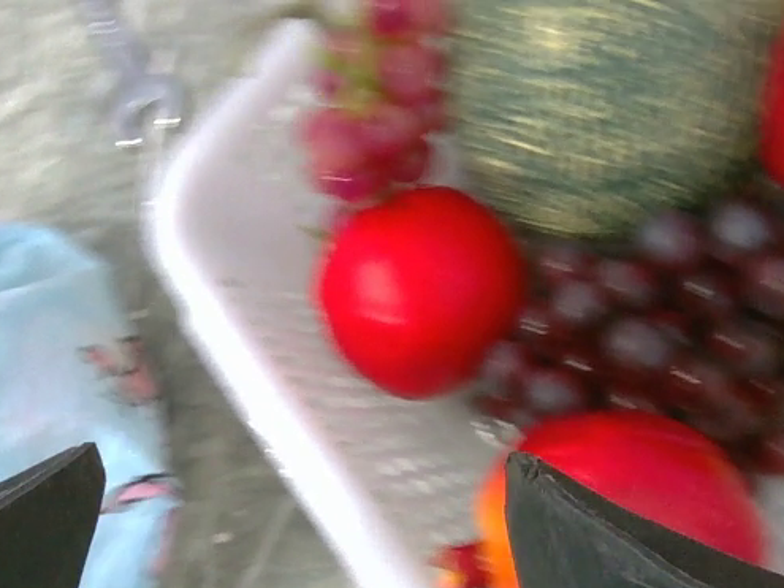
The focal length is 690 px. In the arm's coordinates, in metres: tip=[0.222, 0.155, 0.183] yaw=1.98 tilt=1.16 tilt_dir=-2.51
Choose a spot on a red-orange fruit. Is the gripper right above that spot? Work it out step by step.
Red-orange fruit: pixel (629, 484)
Where the gripper would land: (455, 495)
Offset right in the image ≈ 0.061 m
Offset up in the image ≈ -0.002 m
Image right, in the arm's axes = (cos(yaw), sin(yaw)) = (cos(1.98), sin(1.98)) = (-0.398, 0.917)
Image up, in the arm's axes = (-sin(yaw), cos(yaw)) = (-0.917, -0.398)
Move = offset right · image right + offset up · image up = 0.061 · (-0.398, 0.917) + (-0.002) · (-0.917, -0.398) = (-0.022, 0.057) m
Target = tip + move = (0.222, 0.155) + (-0.022, 0.057) = (0.200, 0.212) m
Length of the move = √((-0.022)² + 0.057²) = 0.061 m
Lined up (within 0.02 m)? 0.061 ≥ 0.02, so no
